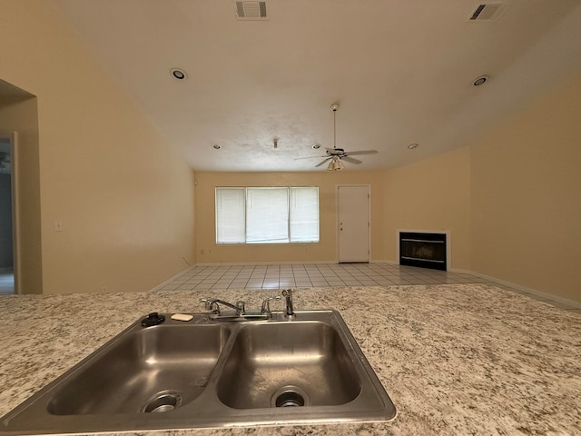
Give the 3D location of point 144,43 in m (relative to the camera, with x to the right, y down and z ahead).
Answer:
(-1.54, -1.84, 2.31)

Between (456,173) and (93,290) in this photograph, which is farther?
(456,173)

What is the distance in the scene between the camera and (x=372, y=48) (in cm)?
238

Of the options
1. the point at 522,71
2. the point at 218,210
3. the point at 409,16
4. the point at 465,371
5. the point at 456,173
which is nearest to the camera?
the point at 465,371

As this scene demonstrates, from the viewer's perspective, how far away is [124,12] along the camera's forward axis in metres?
2.04

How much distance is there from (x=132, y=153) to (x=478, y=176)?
597 cm

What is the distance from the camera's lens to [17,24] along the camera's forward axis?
181cm

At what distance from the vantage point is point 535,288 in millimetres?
3307

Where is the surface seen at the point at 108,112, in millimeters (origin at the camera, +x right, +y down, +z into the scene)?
(-2193, -1274, 2637)

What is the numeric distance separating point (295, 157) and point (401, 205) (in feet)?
9.75

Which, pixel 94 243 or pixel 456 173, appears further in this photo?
pixel 456 173

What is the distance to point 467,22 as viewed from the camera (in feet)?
7.07

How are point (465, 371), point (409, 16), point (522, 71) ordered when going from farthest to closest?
point (522, 71)
point (409, 16)
point (465, 371)

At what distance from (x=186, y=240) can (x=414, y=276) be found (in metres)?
5.06

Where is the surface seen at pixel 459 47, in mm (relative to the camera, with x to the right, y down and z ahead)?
(1846, -1856, 2387)

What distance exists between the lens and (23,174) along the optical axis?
1991mm

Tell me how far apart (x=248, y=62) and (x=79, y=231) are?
8.49 ft

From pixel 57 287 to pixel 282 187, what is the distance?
4.50 meters

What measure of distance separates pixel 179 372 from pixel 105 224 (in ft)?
8.25

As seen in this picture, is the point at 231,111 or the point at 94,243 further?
the point at 231,111

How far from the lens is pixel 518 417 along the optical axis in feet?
1.42

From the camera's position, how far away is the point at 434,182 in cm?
493

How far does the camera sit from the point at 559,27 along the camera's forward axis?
87.3 inches
